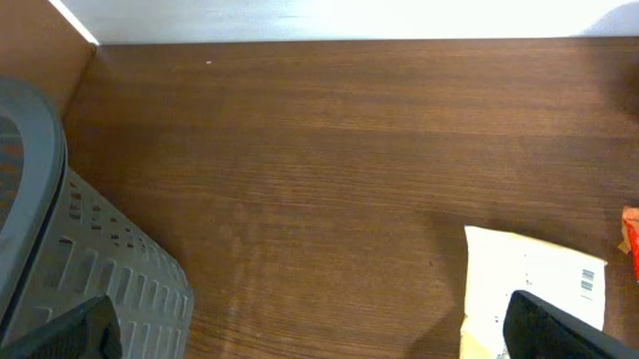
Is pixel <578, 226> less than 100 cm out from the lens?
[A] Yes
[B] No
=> A
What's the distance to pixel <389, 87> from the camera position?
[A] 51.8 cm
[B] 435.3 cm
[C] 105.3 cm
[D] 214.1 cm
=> A
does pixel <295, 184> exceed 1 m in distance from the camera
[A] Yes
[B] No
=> B
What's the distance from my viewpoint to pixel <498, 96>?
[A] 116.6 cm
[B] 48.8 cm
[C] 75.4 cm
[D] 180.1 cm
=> B
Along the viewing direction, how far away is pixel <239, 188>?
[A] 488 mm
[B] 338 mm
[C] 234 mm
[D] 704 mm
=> A
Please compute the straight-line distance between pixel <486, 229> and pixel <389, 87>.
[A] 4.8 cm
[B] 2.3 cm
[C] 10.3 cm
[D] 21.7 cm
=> D
